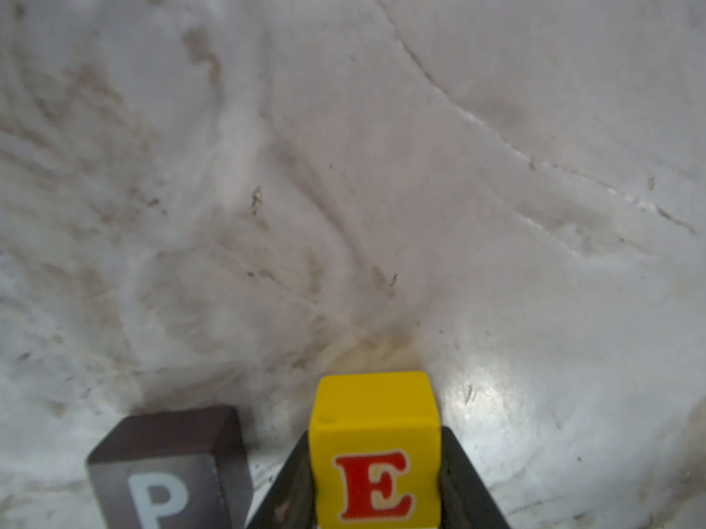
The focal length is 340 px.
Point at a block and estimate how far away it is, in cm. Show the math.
Location: (373, 426)
Edges: (310, 455), (440, 448)
Size in the image = sqrt((440 - 310)^2 + (455 - 448)^2) = 130 px
Physical size: about 2.9 cm
Distance = focal length * physical size / size in the image = 340 * 2.9 / 130 = 7.6 cm
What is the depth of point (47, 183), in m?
0.078
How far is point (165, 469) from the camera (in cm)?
7.9
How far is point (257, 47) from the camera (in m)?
0.073
